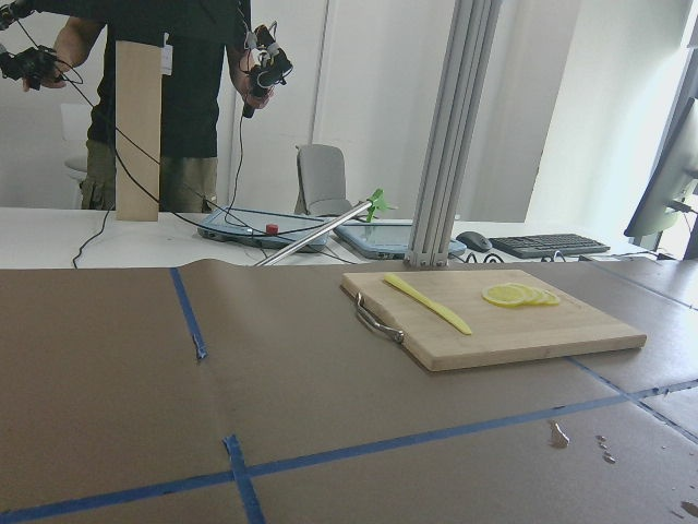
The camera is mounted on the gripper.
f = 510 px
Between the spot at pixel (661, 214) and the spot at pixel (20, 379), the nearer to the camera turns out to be the spot at pixel (20, 379).
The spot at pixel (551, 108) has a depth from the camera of 245 cm.
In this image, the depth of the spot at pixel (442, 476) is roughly 37 cm.
